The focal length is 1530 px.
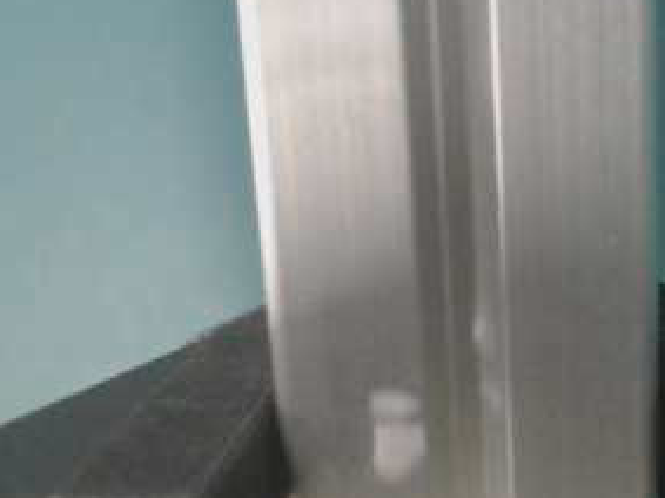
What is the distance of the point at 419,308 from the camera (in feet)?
0.357

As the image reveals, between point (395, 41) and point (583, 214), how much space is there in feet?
0.059

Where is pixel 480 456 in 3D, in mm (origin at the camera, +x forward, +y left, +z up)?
(115, -11, -16)

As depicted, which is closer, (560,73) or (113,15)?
(560,73)

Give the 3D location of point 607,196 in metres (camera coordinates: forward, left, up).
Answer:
(0.106, -0.019, 0.004)

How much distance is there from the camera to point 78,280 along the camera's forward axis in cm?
21.2

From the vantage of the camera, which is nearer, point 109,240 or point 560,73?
point 560,73

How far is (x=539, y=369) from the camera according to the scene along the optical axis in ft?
0.361

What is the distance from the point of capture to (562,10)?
0.340ft

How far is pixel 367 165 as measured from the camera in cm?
10.6

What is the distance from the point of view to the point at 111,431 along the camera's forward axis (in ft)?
0.330

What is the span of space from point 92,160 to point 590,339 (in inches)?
4.41

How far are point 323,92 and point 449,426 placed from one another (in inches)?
1.07

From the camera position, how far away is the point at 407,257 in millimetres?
108

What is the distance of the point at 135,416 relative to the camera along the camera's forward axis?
103 millimetres

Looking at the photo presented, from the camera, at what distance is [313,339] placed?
0.110 metres

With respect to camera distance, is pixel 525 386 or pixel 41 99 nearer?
pixel 525 386

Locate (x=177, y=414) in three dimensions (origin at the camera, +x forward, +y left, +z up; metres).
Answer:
(0.104, 0.010, -0.011)
